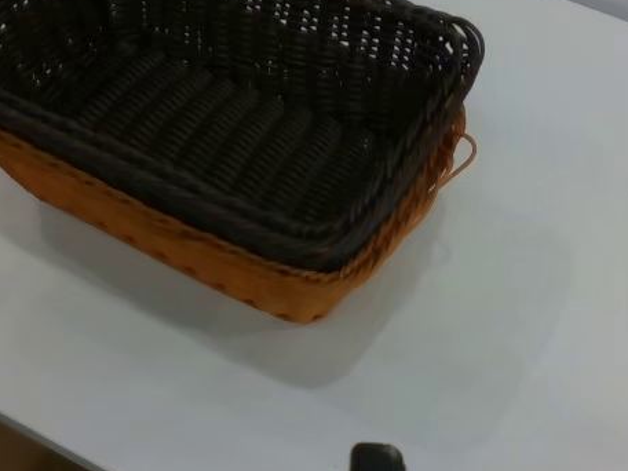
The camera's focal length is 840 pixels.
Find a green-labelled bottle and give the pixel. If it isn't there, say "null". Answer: null
Point to the nested baskets, then give the depth in centimetres. If it isn't there, say "null". Answer: x=208, y=116, 62.1 centimeters
Find the distance between the spot at pixel x=417, y=11 and the spot at pixel x=591, y=445. Give it in centimetres. Digits only. Answer: 28.6
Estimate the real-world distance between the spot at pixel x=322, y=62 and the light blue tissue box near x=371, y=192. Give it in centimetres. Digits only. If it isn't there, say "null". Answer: null
